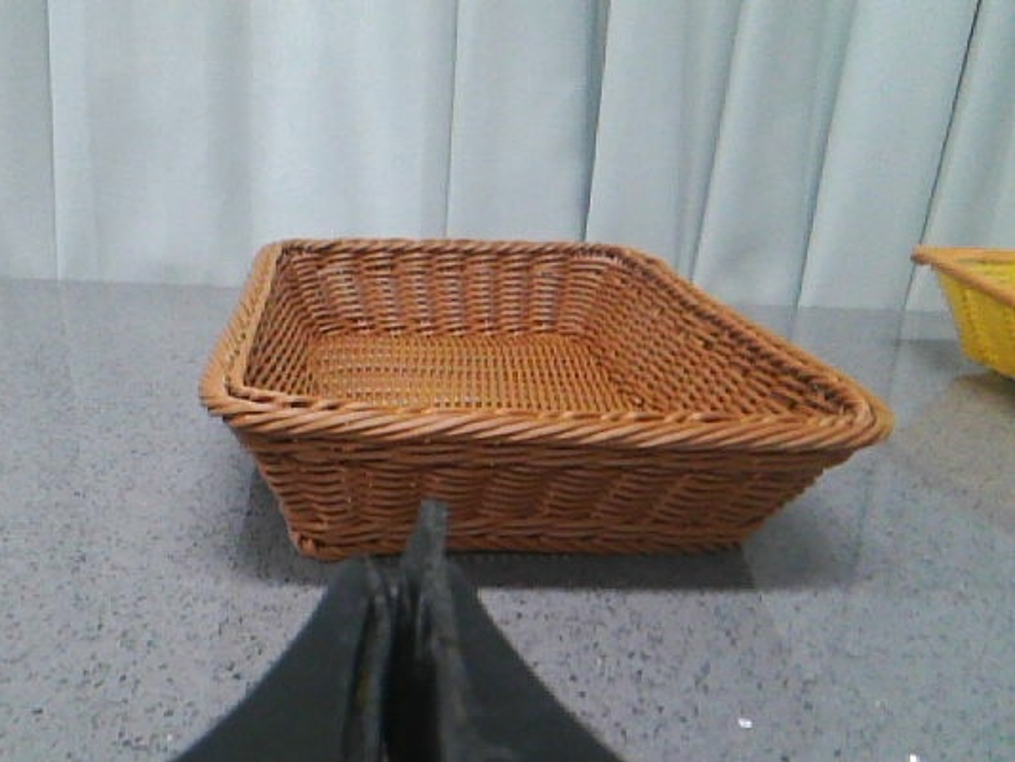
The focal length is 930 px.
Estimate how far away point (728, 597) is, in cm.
33.1
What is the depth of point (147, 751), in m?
0.244
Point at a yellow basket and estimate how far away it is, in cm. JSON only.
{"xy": [974, 275], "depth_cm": 57.4}
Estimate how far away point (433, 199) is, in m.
0.757
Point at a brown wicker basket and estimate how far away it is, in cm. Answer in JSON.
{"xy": [560, 391], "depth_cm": 50.6}
